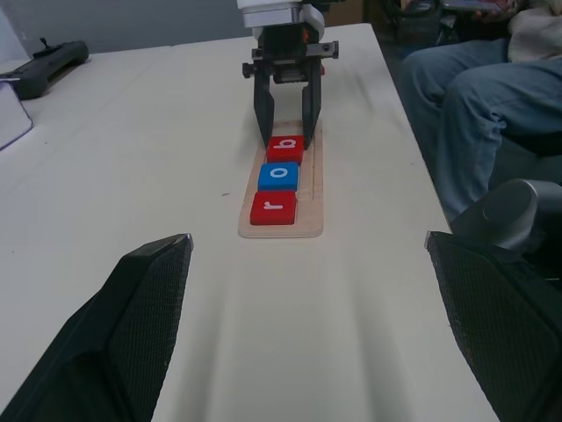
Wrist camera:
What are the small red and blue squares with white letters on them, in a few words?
Letter blocks

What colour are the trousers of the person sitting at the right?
The person's trousers are blue.

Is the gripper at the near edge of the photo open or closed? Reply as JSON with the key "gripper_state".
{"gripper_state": "open"}

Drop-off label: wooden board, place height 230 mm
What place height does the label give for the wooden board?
The label gives a place height of 230 mm.

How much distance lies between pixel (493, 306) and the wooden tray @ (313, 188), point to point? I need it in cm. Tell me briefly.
Around 20.0 cm, point to point.

